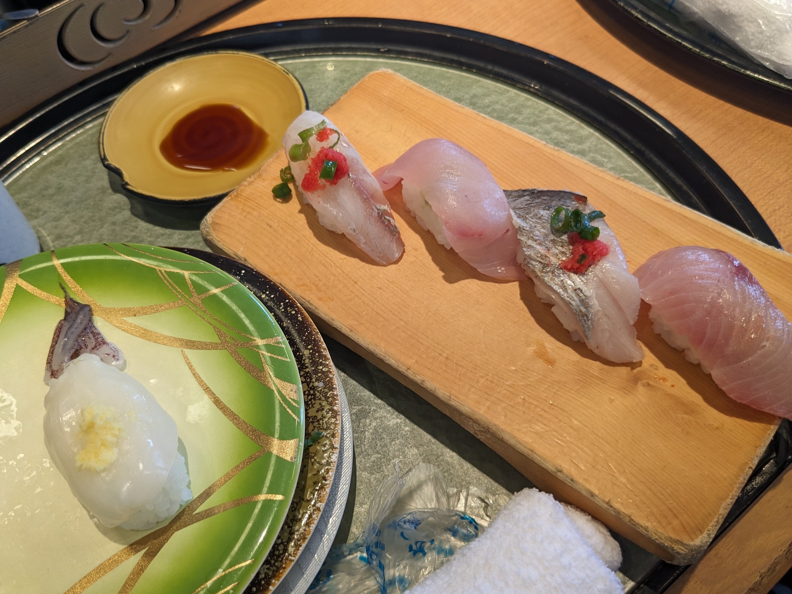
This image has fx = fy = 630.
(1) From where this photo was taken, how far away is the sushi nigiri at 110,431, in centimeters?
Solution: 19 centimeters
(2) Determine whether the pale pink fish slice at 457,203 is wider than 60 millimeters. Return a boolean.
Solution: false
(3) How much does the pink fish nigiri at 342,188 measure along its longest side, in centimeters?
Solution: 8 centimeters
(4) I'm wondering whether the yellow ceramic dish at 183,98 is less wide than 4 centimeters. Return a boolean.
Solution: false
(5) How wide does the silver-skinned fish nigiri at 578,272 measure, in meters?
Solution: 0.04 meters
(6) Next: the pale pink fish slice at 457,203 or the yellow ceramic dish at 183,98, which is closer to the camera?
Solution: the pale pink fish slice
